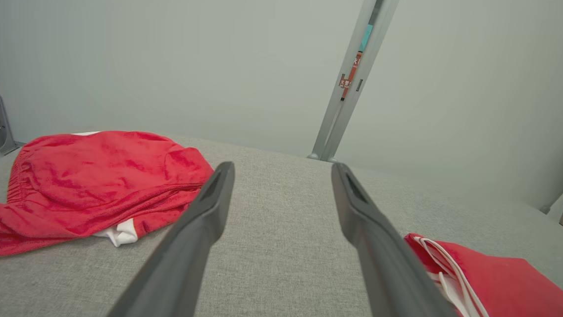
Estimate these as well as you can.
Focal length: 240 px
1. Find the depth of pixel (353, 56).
Approx. 664 mm
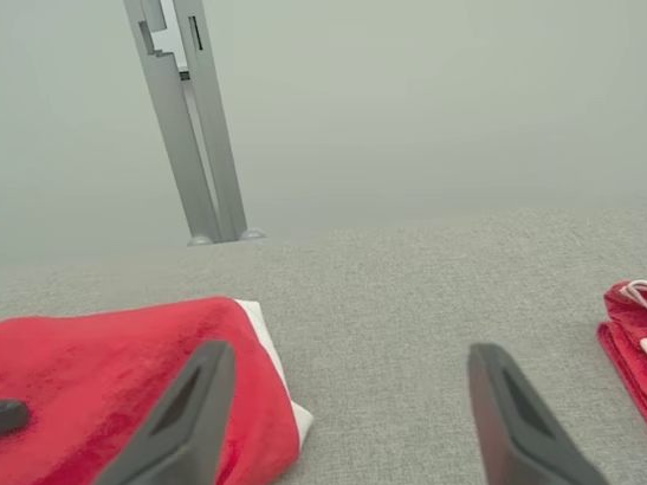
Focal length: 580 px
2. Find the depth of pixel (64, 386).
Approx. 221 mm
